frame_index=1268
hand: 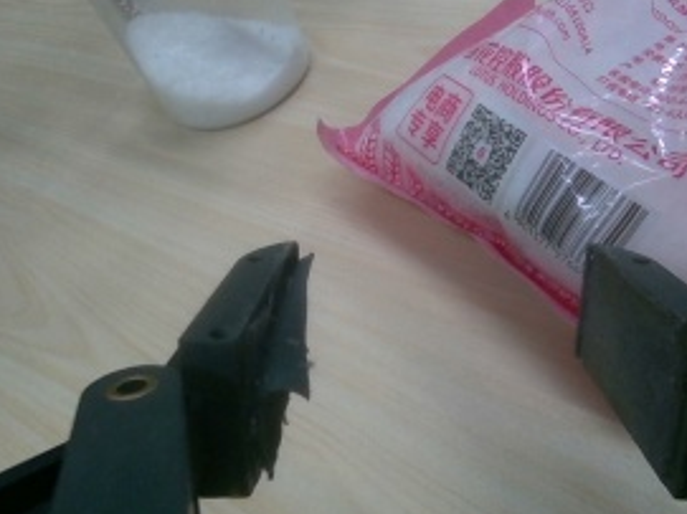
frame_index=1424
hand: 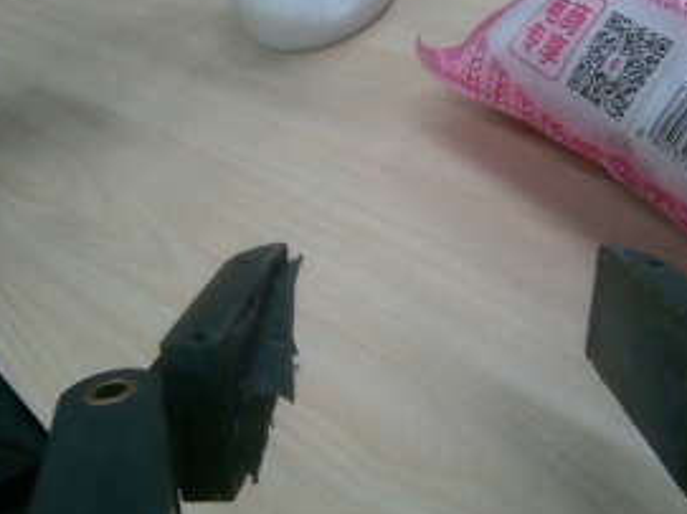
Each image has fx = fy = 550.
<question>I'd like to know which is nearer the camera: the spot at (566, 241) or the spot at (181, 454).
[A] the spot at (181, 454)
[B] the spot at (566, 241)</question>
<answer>A</answer>
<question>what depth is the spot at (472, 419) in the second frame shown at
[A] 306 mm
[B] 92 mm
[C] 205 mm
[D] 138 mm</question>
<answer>D</answer>
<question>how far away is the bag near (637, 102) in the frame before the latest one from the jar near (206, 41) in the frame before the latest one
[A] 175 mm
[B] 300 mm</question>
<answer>A</answer>
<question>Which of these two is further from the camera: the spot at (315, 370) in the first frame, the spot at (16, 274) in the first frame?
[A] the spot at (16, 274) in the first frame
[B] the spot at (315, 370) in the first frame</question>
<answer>A</answer>
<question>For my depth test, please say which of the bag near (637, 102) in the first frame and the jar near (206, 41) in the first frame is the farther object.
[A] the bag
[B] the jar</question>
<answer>B</answer>
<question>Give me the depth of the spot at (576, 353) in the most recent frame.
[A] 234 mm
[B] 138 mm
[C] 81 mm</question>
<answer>B</answer>
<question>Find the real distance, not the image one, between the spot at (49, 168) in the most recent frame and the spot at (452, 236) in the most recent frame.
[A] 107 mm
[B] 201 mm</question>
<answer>B</answer>
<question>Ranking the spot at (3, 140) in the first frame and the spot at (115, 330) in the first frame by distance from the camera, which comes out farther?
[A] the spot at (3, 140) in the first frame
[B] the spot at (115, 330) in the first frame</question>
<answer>A</answer>
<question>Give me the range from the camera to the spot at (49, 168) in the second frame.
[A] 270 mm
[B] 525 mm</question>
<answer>A</answer>
